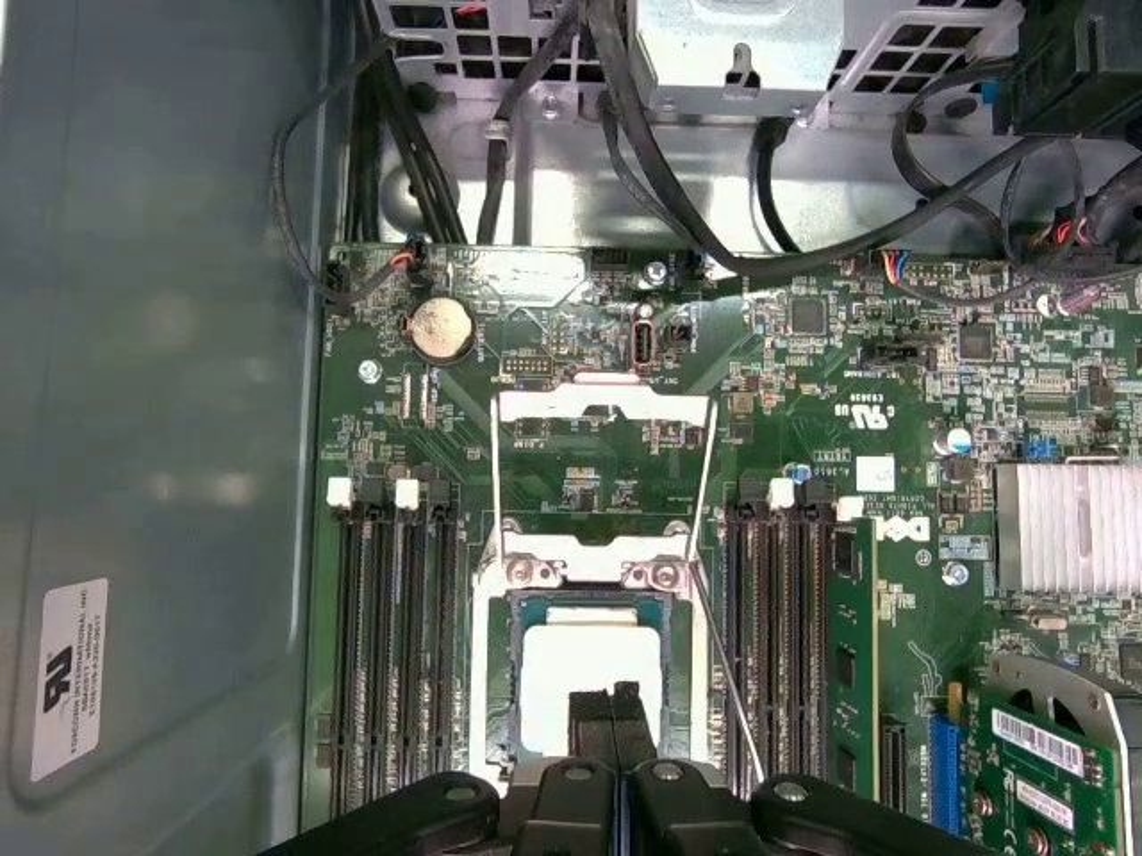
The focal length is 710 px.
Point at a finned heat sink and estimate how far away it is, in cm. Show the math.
Position in the image: (1071, 528)
Edges: (1078, 466), (1078, 592)
Size in the image = 592 − 466 = 126 px
Actual size ≈ 4.1 cm
Depth = focal length × actual size ÷ size in the image = 710 × 4.1 ÷ 126 = 23.1 cm
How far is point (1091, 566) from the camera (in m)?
0.226
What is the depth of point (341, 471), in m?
0.231
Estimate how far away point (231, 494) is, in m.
0.177
